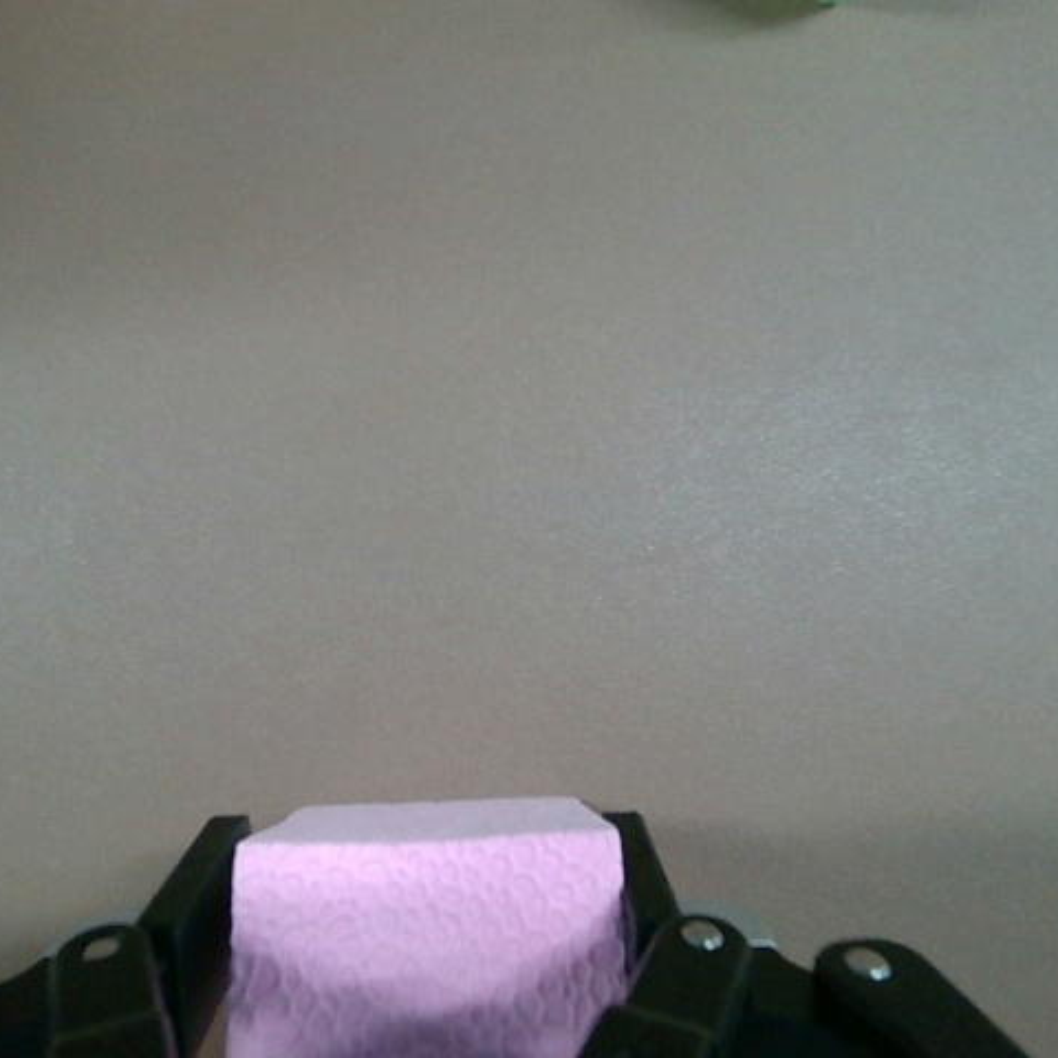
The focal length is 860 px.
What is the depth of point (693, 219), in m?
0.217
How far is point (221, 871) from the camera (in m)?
0.137
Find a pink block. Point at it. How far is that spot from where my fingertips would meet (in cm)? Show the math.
Where the fingertips would meet: at (427, 843), depth ≈ 16.4 cm
Pink block: at (406, 931), depth ≈ 12.6 cm
Forward = object depth − fingertip depth = 12.6 − 16.4 = -3.8 cm
Right of the fingertips ≈ -0.1 cm
Down from the fingertips ≈ 0.0 cm
Total distance = √(forward² + right² + down²) = √((-3.8)² + (-0.1)² + 0.0²) = 3.8 cm
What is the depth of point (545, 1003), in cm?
12.5
